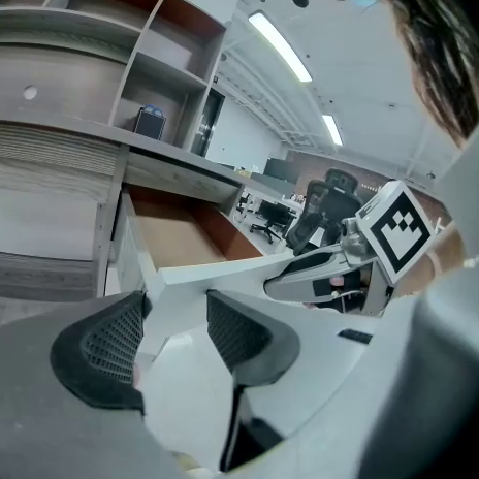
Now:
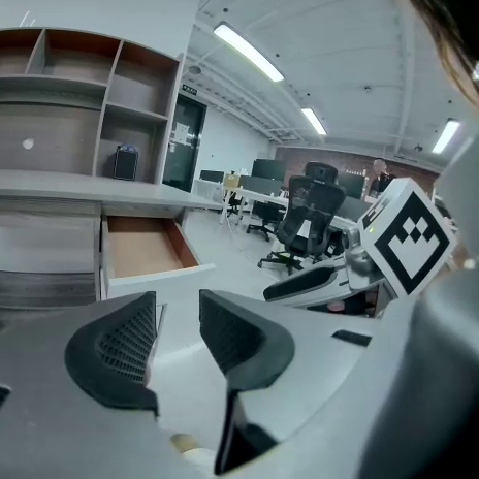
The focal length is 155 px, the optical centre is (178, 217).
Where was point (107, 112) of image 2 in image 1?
[135, 65]
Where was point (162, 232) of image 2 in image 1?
[192, 221]
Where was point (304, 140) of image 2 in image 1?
[317, 148]
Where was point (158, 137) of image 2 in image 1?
[189, 107]
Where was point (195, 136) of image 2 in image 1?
[208, 127]
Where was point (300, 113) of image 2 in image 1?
[320, 118]
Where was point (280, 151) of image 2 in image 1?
[291, 154]
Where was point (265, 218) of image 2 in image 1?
[270, 220]
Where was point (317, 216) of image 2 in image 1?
[331, 225]
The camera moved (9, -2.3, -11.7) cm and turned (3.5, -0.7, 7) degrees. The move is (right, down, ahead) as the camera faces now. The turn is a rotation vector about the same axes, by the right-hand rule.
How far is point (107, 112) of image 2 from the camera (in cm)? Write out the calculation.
In image 1: (135, 65)
Lens distortion: too large to triangulate
Depth by eye: about 51.7 cm
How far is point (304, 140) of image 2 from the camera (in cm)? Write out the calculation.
In image 1: (317, 148)
Lens distortion: too large to triangulate
Depth by eye: about 386.9 cm
